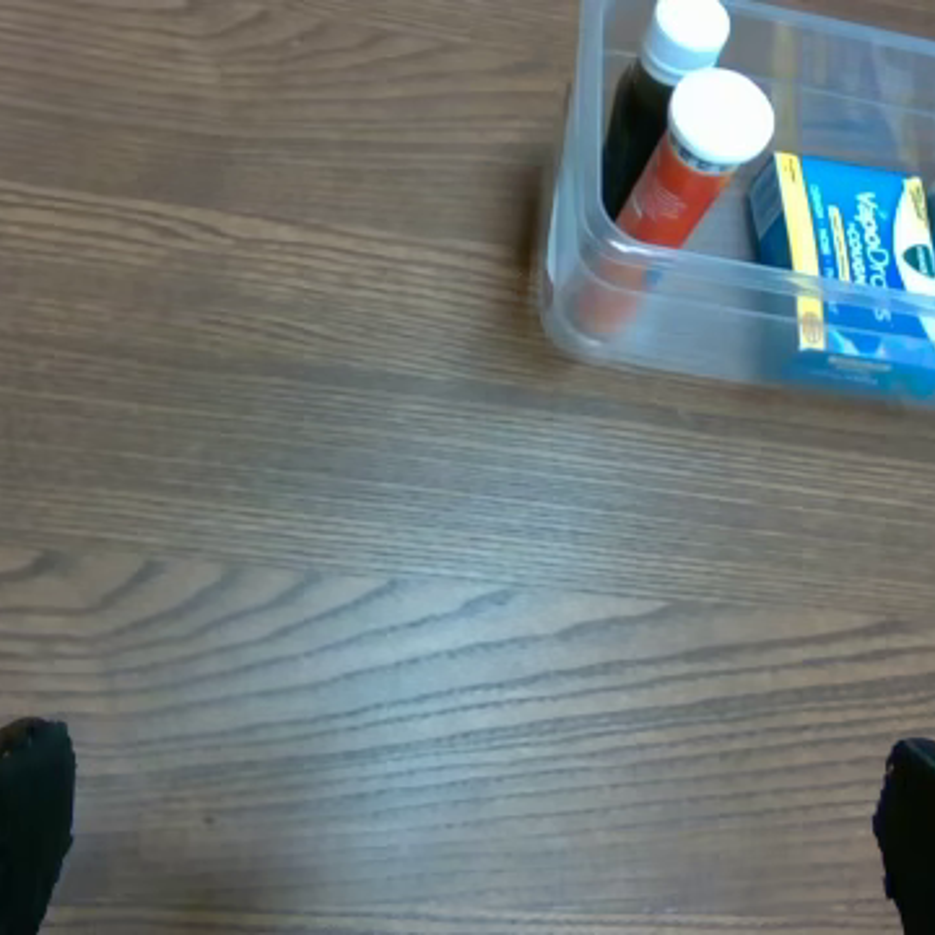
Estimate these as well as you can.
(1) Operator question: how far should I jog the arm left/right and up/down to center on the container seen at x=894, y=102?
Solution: 7.6 in to the right and 2.1 in up.
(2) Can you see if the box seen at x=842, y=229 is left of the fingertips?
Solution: No.
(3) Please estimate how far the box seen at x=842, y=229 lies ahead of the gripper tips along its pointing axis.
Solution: About 13.2 in.
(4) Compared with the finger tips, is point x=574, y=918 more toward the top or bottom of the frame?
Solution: Bottom.
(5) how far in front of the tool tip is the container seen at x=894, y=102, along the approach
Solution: About 13.7 in.
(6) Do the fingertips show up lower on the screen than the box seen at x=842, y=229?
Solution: Yes.
